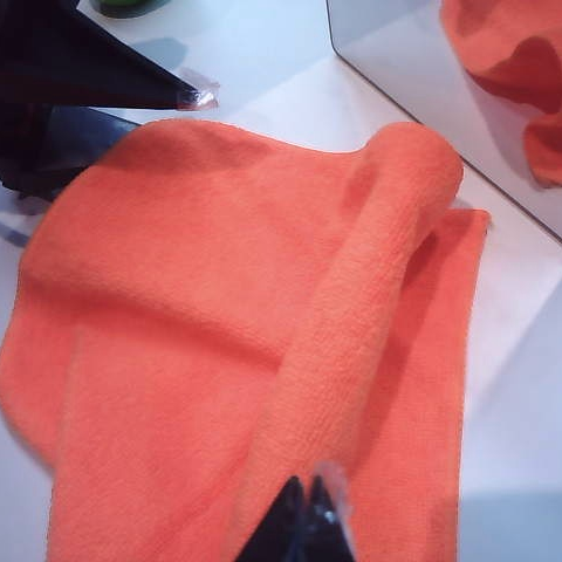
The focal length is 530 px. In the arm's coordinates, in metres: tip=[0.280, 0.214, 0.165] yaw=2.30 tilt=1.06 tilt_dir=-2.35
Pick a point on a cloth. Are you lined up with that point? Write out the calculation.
Cloth: at (242, 303)
Going straight down, the gripper lands at: (373, 533)
Gap right in the picture ≈ -0.061 m
Gap up in the picture ≈ 0.094 m
Picture right, in the arm's axes = (cos(yaw), sin(yaw)) = (cos(2.30), sin(2.30)) = (-0.666, 0.746)
Picture up, in the arm's axes = (-sin(yaw), cos(yaw)) = (-0.746, -0.666)
Move = gap right · picture right + gap up · picture up = -0.061 · (-0.666, 0.746) + 0.094 · (-0.746, -0.666) = (-0.029, -0.108) m
New position = tip + move = (0.280, 0.214) + (-0.029, -0.108) = (0.251, 0.106) m
Distance to move = √((-0.029)² + (-0.108)²) = 0.112 m
Lined up (within 0.02 m)? 0.112 ≥ 0.02, so no
